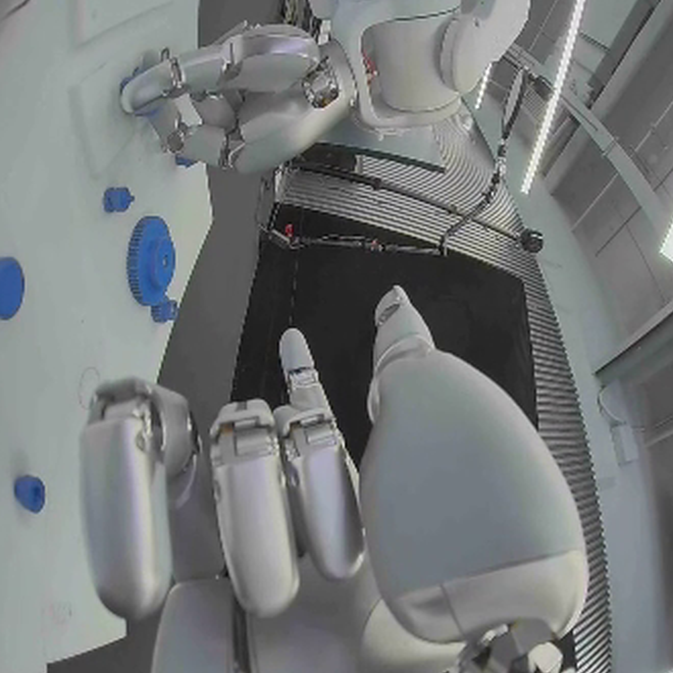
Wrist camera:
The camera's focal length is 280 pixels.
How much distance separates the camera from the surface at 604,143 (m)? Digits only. 1.48
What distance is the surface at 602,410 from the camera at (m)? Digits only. 1.22
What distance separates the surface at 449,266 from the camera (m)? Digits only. 1.16
